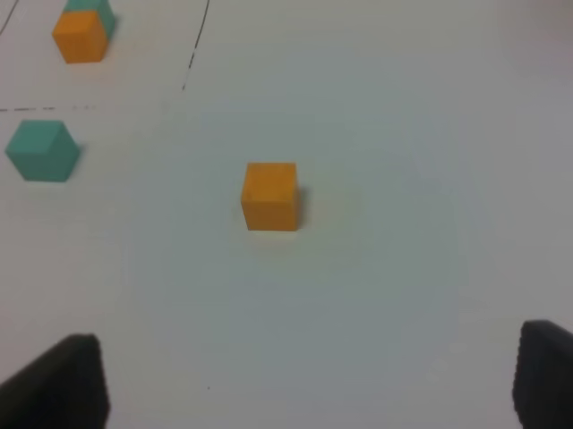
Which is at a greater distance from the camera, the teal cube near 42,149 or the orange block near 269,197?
Probably the teal cube.
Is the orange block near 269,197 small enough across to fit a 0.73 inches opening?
No
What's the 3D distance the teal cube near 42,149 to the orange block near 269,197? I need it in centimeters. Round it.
They're about 21 centimeters apart.
